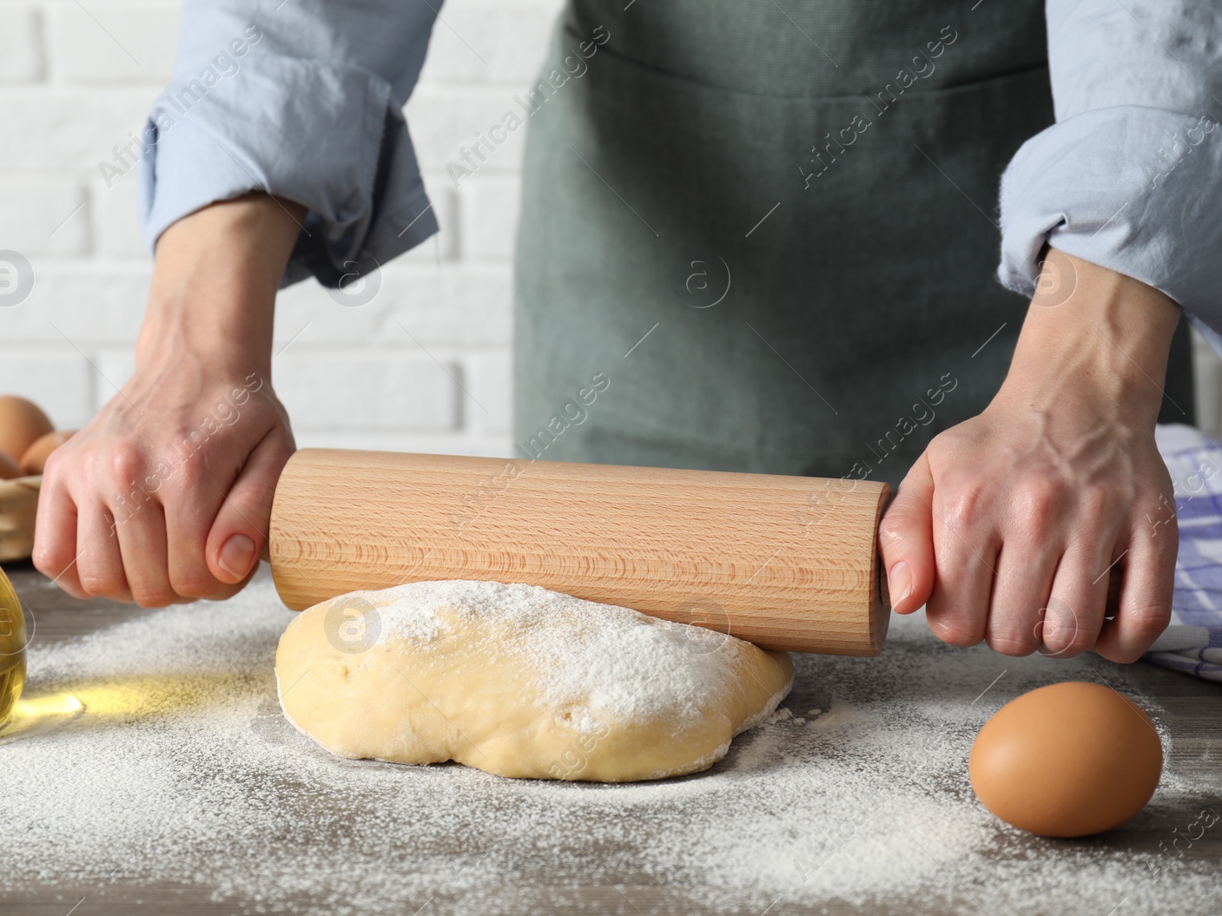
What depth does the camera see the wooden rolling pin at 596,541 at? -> That's 665mm.
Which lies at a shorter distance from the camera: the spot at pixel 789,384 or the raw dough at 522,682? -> Pretty sure it's the raw dough at 522,682.
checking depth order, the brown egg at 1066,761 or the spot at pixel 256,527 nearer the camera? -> The brown egg at 1066,761.
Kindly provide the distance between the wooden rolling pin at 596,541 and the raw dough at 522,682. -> The distance is about 66mm.
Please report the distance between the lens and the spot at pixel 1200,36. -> 665mm from the camera.
